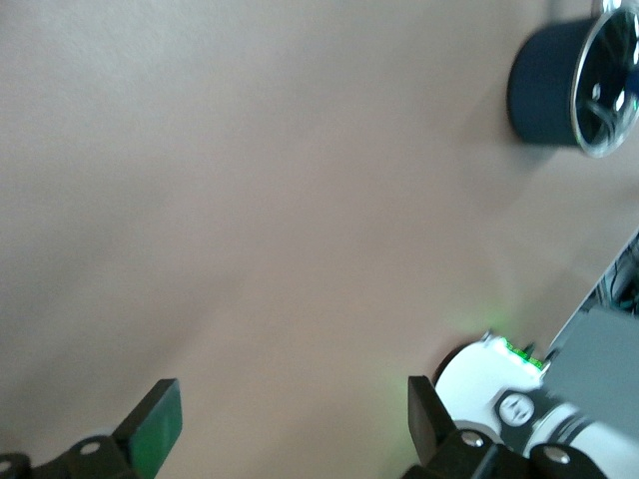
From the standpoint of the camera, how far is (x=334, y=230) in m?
0.419

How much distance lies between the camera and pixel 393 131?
0.423 m

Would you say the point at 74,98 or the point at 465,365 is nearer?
the point at 74,98

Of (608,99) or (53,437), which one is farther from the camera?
(608,99)

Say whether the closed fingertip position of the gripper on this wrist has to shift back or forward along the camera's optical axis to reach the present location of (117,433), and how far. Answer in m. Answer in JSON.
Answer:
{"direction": "back", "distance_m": 0.049}

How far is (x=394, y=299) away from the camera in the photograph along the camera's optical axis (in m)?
0.497

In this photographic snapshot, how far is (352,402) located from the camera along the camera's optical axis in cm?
51.2

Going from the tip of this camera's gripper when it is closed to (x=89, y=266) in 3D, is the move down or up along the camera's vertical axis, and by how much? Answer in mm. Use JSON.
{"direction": "up", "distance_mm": 39}

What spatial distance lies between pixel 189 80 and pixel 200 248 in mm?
142

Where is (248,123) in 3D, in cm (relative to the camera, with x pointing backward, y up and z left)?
(-34.1, 10.4, 6.5)

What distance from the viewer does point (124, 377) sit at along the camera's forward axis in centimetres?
34.8

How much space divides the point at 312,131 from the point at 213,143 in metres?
0.096

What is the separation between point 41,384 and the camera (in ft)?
1.033

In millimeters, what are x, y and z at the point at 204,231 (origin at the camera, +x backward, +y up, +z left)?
(-348, 9, 106)

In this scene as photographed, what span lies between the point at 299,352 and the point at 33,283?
263 mm

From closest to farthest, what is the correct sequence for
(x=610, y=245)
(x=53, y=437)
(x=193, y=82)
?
(x=193, y=82) → (x=53, y=437) → (x=610, y=245)

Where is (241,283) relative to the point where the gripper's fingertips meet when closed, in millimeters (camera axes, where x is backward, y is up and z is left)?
(-217, 18, 69)

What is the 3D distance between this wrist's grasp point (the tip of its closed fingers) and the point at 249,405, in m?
0.298

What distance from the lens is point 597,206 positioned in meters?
0.696

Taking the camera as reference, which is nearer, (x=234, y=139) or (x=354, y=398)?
(x=234, y=139)

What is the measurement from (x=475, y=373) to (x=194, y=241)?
45.6 centimetres

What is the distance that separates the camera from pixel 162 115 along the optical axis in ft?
1.000

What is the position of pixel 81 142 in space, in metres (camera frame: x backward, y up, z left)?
(-0.283, 0.073, 0.178)

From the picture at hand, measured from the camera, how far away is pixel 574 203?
2.143 ft

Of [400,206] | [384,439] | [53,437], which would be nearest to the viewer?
[53,437]

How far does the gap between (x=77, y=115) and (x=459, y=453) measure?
12.36 inches

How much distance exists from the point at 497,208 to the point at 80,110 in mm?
511
